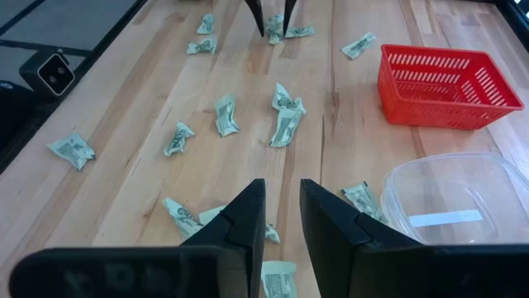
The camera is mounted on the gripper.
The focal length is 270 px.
Query: With pixel x increasing to the right, is the image centre's x minus the small packet near (72,149)'s x-coordinate positive or negative?
Result: Positive
Query: If I tell the robot to shift its gripper leftward in the camera frame, will that help it reach the small packet near (72,149)?
Result: Yes
